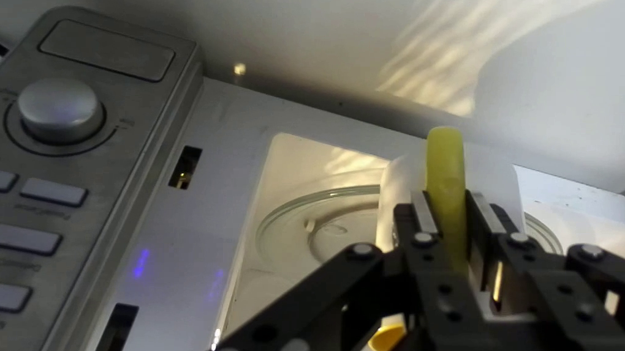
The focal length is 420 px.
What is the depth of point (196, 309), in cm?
19.5
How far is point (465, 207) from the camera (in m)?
0.166
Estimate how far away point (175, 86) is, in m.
0.224
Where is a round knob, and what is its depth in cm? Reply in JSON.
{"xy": [60, 110], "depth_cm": 18.5}
